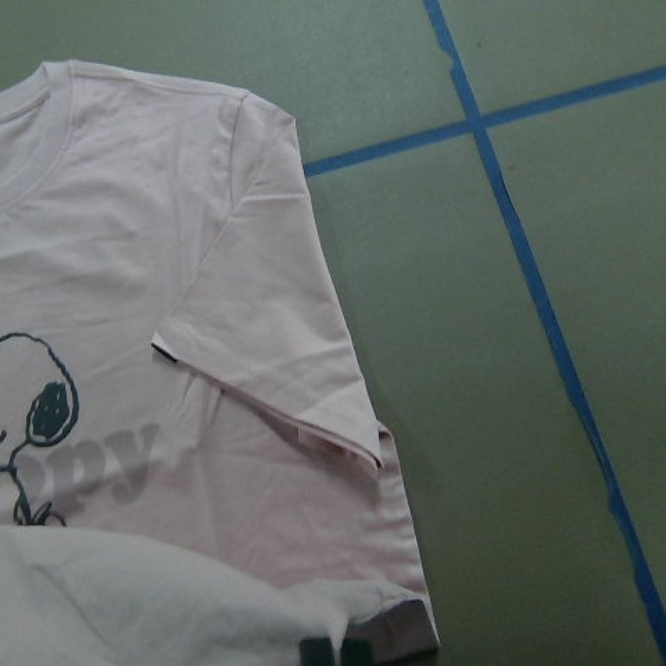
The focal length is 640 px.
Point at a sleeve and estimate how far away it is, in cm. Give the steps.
Pixel: (255, 325)
Endpoints: (158, 325), (329, 275)
Apparent size = √((329 - 158)² + (325 - 275)²) = 178 px
Physical size ≈ 11.6 cm
Depth = focal length · physical size / apparent size = 640 · 11.6 / 178 = 41.7 cm
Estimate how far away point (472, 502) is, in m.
0.382
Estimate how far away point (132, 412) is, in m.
0.406
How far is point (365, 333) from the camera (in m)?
0.410
